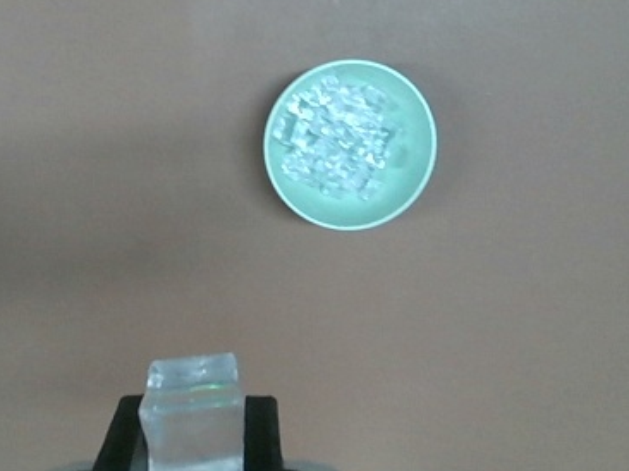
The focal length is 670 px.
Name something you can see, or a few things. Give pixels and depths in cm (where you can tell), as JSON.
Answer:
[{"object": "bowl", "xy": [349, 145], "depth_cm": 54.9}, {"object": "single clear cube", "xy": [193, 423]}]

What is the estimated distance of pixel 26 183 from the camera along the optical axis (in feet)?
1.83

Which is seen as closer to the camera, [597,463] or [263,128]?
[263,128]

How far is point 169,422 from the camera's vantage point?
0.14m

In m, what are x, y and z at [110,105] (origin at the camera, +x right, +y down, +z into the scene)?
(-0.174, -0.111, 0.547)

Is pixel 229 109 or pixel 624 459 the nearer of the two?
pixel 229 109

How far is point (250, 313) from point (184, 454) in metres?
0.47

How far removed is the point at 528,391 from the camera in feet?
2.15

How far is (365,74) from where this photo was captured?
525 millimetres

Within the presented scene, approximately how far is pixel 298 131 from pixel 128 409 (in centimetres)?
41.0

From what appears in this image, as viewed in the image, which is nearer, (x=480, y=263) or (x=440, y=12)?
(x=440, y=12)

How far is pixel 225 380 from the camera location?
0.516ft

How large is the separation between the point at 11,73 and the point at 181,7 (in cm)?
15.6

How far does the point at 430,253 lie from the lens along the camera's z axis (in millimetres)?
609

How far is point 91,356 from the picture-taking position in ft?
2.00

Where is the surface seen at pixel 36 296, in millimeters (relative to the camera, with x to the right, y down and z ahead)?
(-253, 56, 588)

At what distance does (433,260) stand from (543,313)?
0.12m

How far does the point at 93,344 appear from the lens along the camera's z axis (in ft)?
1.99
